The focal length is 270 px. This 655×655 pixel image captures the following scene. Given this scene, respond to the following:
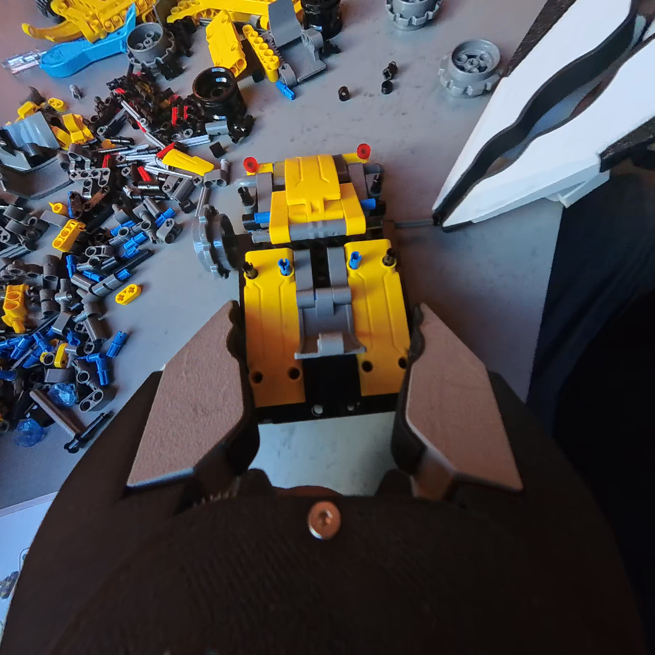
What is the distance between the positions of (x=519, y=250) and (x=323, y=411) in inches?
5.63

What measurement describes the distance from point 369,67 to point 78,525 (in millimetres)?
284

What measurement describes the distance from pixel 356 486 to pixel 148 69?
33.2cm

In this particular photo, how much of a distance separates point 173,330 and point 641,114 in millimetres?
233

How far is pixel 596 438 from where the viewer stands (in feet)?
0.658

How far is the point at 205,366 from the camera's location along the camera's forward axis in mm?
89

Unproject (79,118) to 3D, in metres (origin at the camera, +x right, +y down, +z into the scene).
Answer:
(-0.197, -0.166, 0.218)

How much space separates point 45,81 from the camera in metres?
0.236

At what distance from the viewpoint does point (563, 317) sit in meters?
0.239

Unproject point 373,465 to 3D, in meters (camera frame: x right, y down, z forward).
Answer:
(0.023, 0.070, 0.139)

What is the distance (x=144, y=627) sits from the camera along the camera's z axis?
0.039 m

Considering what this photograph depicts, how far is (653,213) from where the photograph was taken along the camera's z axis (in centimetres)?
23.7

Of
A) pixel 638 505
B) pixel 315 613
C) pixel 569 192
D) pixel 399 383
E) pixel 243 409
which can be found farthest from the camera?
pixel 638 505

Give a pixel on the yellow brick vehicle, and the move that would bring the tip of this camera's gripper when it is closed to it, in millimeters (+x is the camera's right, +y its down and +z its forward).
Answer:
(319, 255), offset (-4, -19, -21)

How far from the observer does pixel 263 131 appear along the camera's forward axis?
0.650 ft

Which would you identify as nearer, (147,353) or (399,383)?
(399,383)

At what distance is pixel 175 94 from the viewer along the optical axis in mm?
216
